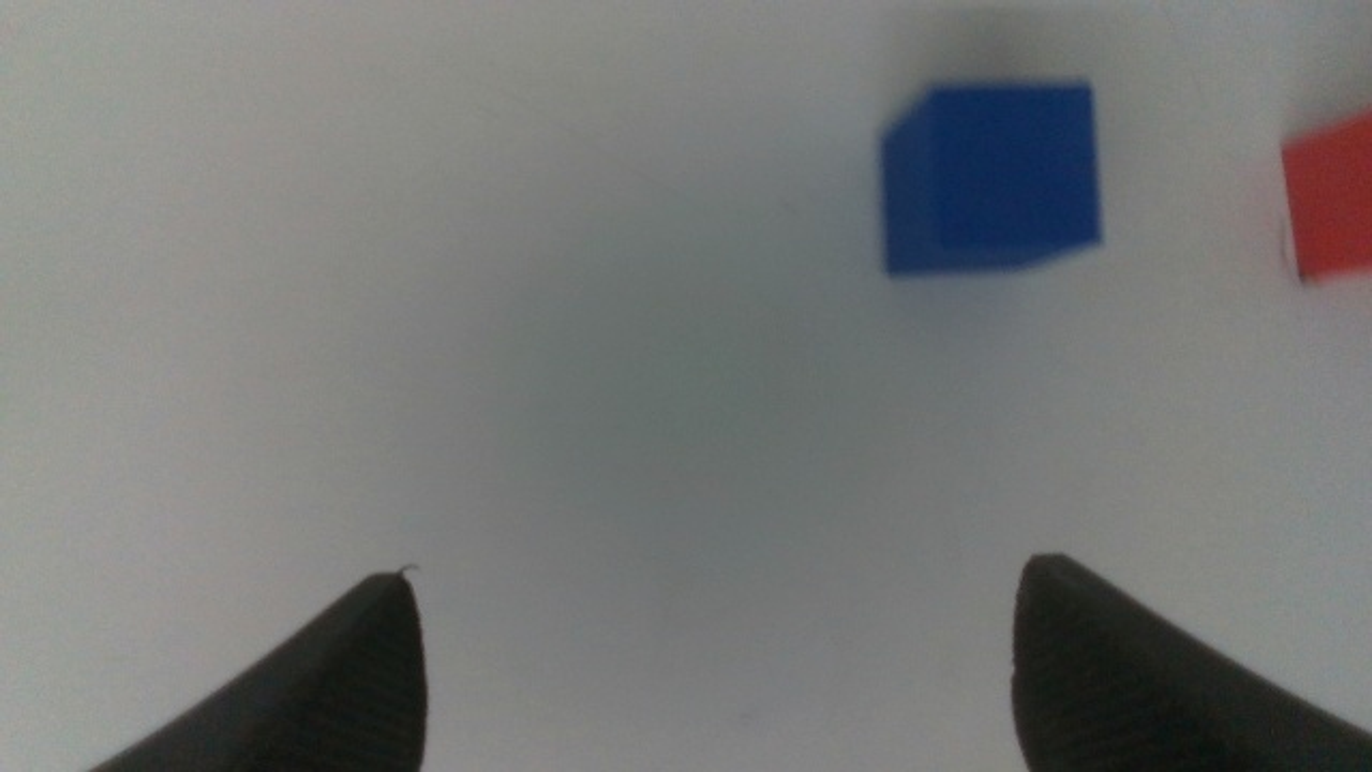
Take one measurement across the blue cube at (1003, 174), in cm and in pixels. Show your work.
True span ≈ 6.4 cm
Edges: (882, 181), (1096, 169)
Span in the image = √((1096 - 882)² + (181 - 169)²) = 214 px
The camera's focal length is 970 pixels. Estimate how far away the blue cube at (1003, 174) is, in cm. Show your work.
Distance from the camera = focal length × true span / span in the image = 970 × 6.4 / 214 = 29.0 cm
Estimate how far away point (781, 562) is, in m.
0.32
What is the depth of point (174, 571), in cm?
30.1
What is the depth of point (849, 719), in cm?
32.0
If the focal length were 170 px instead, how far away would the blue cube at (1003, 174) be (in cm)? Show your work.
Distance from the camera = focal length × true span / span in the image = 170 × 6.4 / 214 = 5.1 cm
